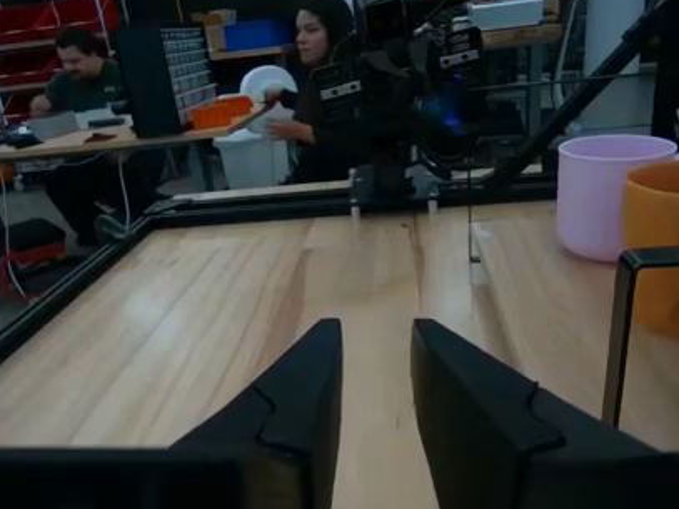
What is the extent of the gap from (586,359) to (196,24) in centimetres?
231.1

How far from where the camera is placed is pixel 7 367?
1.607 feet

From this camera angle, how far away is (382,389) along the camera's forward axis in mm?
408

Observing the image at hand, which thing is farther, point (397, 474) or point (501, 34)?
point (501, 34)

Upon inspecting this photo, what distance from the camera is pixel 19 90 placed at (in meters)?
4.428

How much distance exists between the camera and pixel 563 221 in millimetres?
471

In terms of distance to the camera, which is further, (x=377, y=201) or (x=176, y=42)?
(x=176, y=42)

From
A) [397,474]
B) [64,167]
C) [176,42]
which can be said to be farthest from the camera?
[64,167]

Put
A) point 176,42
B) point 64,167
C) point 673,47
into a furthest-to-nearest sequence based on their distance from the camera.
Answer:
point 64,167
point 176,42
point 673,47

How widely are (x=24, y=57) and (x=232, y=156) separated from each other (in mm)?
2609

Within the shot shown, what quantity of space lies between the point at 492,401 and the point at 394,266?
538mm

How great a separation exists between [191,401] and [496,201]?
1.695 feet

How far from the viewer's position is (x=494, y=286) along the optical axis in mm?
443

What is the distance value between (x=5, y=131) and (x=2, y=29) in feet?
8.499

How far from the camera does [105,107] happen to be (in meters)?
2.617

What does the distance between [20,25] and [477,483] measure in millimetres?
5440

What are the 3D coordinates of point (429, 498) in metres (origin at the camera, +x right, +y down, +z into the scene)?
(0.052, 0.141, 0.311)

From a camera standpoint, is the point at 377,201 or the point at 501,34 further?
the point at 501,34

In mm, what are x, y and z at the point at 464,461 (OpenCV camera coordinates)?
(18, 30, 78)

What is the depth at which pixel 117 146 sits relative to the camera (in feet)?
6.874

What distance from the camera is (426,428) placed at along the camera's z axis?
0.096m

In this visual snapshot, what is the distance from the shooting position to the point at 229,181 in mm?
3180

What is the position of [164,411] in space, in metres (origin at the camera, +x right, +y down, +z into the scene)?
(-0.133, 0.120, 0.409)
